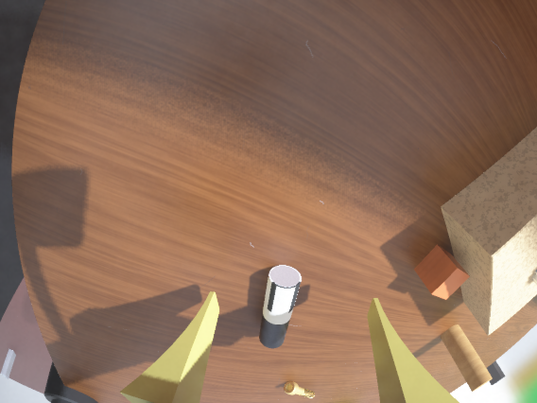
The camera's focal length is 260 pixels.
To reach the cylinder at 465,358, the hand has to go right.
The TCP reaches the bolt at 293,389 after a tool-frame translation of 0 inches left, 7 inches down and 1 inch forward.
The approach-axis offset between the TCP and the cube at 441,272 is 1 inch.
